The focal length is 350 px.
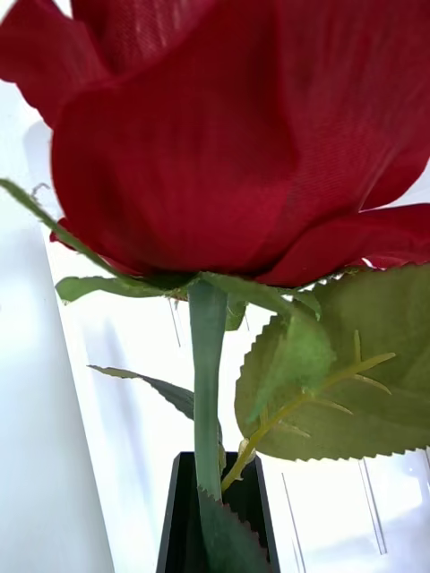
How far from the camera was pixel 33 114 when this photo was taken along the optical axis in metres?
0.268

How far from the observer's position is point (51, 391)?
0.257 meters

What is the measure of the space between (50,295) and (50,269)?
19 mm

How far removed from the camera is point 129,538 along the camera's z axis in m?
0.217

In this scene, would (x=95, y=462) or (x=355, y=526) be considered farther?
(x=355, y=526)

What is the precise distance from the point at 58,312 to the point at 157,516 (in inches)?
6.33

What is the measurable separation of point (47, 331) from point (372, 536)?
0.913 ft

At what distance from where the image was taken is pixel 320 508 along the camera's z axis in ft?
0.818

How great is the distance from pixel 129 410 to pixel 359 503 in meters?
0.178

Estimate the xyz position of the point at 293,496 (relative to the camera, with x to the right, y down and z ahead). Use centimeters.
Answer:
(5.9, 14.9, 24.9)

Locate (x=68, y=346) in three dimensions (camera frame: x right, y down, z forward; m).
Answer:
(-0.090, 0.037, 0.221)

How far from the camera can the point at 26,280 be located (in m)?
0.261

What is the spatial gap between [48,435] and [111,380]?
0.066 m

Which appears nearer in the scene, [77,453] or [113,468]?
[113,468]

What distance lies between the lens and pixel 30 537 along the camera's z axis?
0.820 feet

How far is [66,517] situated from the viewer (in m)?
0.252

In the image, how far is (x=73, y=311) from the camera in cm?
22.3

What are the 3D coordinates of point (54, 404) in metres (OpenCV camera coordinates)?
(-0.114, 0.085, 0.256)

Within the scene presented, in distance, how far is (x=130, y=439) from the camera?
246 mm

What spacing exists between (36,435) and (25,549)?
8.0 centimetres
